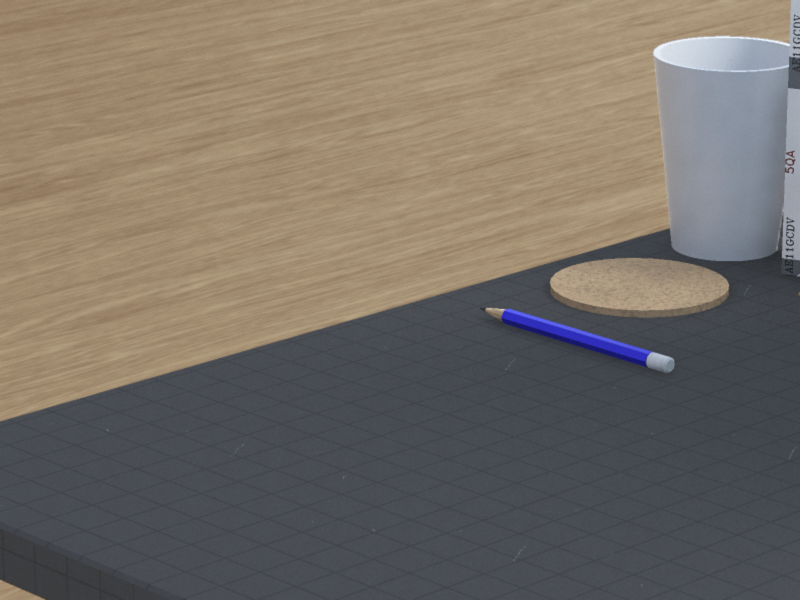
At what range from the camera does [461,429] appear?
5.532 ft

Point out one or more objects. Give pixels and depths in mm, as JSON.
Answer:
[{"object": "cup", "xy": [724, 144], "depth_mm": 1931}, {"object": "pencil", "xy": [583, 339], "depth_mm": 1804}]

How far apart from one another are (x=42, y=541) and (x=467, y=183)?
3960 millimetres

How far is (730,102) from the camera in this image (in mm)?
1921

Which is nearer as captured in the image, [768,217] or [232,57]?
[768,217]

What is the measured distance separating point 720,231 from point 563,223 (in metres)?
3.315

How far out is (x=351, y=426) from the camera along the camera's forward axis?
1690mm

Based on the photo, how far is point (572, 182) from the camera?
5.491 metres

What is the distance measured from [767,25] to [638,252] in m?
4.648

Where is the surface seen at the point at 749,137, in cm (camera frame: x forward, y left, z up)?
(193.0, -19.4, 9.0)

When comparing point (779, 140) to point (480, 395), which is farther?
point (779, 140)

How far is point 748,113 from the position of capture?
192.4cm

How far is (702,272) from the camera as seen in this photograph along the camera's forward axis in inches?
75.76

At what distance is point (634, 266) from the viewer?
6.349ft

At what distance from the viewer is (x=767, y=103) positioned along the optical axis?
1925 mm

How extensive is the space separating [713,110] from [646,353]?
0.206 meters

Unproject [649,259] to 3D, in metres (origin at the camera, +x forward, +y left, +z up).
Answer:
(1.948, -0.140, 0.023)

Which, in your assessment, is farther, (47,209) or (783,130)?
(47,209)
